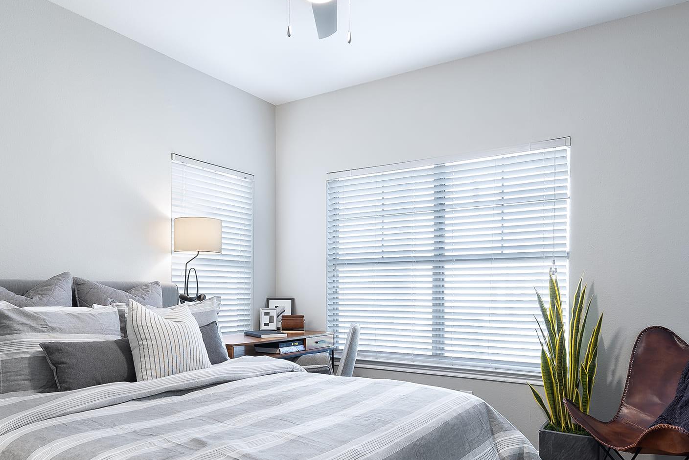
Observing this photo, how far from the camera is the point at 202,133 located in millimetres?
4259

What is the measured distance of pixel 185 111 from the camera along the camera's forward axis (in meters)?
4.13

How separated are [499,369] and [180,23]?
3052 millimetres

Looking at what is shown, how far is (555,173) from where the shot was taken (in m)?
3.89

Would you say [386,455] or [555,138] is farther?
[555,138]

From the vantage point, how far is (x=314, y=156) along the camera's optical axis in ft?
16.0

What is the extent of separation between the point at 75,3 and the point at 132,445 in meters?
2.76

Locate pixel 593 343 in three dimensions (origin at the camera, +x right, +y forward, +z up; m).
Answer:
(1.45, 3.45, -0.68)

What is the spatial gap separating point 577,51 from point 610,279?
1.44m

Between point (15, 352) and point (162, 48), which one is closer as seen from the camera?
point (15, 352)

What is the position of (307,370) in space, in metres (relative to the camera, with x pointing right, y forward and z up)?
(-0.27, 3.95, -0.99)

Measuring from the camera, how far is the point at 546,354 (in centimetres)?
354

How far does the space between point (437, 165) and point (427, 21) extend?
3.47ft

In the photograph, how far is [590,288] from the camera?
3699 mm

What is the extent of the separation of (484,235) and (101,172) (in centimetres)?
260

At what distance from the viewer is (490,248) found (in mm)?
4102

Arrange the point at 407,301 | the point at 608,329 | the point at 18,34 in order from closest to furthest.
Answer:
the point at 18,34
the point at 608,329
the point at 407,301

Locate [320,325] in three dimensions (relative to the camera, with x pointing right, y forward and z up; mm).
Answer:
(-211, 4723, -806)

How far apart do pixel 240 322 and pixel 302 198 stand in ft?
3.91

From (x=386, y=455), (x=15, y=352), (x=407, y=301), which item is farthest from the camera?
(x=407, y=301)

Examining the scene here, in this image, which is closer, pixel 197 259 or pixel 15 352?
pixel 15 352

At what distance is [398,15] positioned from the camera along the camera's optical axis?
357 centimetres

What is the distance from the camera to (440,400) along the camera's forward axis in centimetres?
224
